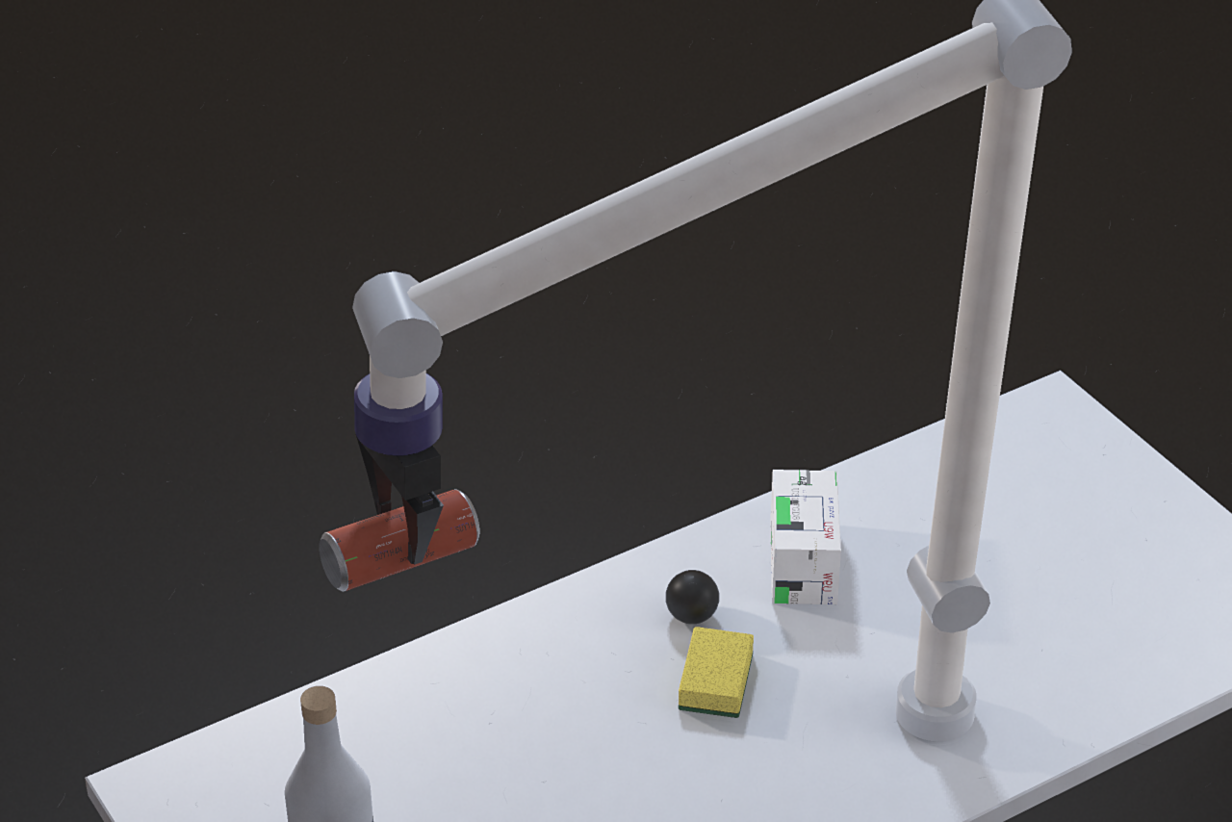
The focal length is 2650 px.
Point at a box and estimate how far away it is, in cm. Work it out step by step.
Pixel: (805, 537)
Endpoints: (805, 471), (805, 603)
Size in pixels = 603 - 471 = 132 px
Physical size ≈ 14.6 cm
Depth = focal length * physical size / size in pixels = 2650 * 14.6 / 132 = 293.1 cm
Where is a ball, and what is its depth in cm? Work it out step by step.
Pixel: (692, 597)
Endpoints: (692, 570), (692, 624)
Size in pixels = 624 - 570 = 54 px
Physical size ≈ 5.6 cm
Depth = focal length * physical size / size in pixels = 2650 * 5.6 / 54 = 274.8 cm
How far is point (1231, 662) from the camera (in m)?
2.73
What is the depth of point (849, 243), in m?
4.56
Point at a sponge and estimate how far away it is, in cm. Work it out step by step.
Pixel: (715, 672)
Endpoints: (684, 665), (747, 678)
Size in pixels = sqrt((747 - 684)^2 + (678 - 665)^2) = 64 px
Physical size ≈ 6.5 cm
Depth = focal length * physical size / size in pixels = 2650 * 6.5 / 64 = 269.1 cm
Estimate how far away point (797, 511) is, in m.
2.79
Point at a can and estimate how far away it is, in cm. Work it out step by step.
Pixel: (389, 543)
Endpoints: (322, 566), (476, 514)
Size in pixels = sqrt((476 - 322)^2 + (566 - 514)^2) = 163 px
Physical size ≈ 14.1 cm
Depth = focal length * physical size / size in pixels = 2650 * 14.1 / 163 = 229.2 cm
